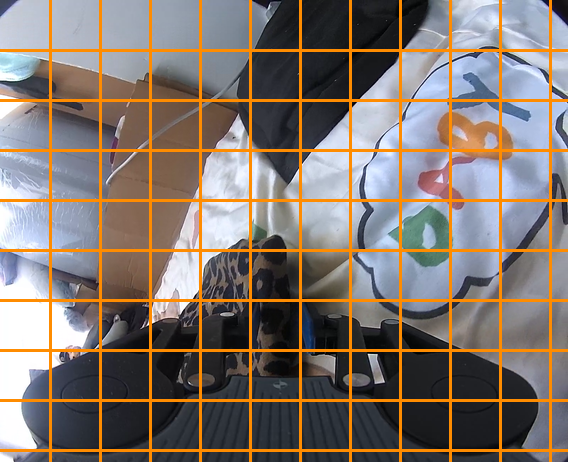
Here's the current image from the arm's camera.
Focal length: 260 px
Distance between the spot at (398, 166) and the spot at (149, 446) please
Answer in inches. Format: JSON {"value_in": 6.4}
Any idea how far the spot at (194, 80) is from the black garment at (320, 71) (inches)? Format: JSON {"value_in": 12.6}
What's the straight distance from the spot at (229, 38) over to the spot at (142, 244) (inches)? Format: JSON {"value_in": 22.8}
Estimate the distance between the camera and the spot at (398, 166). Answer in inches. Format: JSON {"value_in": 5.5}
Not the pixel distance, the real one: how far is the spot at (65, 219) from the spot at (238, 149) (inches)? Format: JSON {"value_in": 25.2}
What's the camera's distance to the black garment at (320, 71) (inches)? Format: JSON {"value_in": 7.5}
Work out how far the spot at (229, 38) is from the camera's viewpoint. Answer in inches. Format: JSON {"value_in": 14.1}
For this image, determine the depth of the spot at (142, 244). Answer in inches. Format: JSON {"value_in": 27.0}
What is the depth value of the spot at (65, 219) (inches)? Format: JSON {"value_in": 23.6}
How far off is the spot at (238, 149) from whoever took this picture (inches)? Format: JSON {"value_in": 14.4}
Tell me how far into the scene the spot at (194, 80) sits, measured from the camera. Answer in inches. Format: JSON {"value_in": 15.7}
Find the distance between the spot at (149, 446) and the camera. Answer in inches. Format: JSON {"value_in": 1.3}
